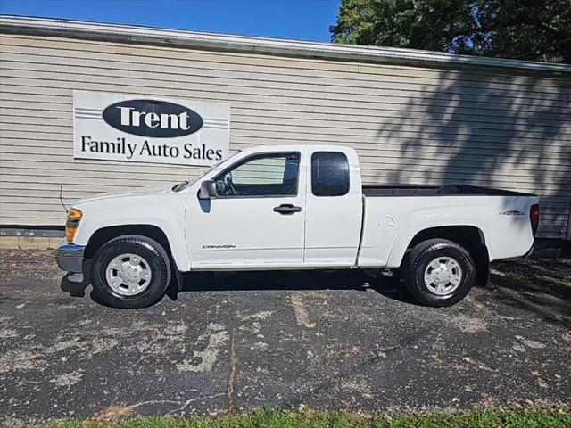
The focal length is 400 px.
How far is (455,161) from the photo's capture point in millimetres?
7719

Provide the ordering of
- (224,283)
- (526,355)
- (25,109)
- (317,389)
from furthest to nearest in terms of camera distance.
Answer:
(25,109), (224,283), (526,355), (317,389)

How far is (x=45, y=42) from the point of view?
663 centimetres

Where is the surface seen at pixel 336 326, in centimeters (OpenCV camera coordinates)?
(54, 119, 416)

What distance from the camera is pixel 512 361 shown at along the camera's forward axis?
11.6ft

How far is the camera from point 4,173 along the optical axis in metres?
6.87

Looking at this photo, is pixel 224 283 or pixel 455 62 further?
pixel 455 62

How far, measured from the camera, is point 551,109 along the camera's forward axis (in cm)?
767

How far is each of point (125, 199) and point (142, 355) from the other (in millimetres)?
1752

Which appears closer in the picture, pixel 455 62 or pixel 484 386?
pixel 484 386

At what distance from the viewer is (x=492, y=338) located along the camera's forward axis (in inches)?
157

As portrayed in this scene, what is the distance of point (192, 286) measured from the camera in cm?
527

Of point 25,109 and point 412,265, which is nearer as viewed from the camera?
point 412,265

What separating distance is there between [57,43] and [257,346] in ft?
20.4

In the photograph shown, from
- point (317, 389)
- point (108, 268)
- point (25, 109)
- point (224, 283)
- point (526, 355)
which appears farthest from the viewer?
point (25, 109)

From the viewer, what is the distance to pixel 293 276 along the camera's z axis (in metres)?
5.84

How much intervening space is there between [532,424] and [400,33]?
16389 mm

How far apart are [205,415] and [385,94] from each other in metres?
6.41

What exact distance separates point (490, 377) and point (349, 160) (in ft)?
8.46

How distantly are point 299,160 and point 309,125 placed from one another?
2990 millimetres

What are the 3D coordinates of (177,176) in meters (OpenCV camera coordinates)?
(-1.98, -0.70, 7.29)

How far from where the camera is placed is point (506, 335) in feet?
13.3

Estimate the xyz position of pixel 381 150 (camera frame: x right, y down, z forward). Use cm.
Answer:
(184, -122, 758)
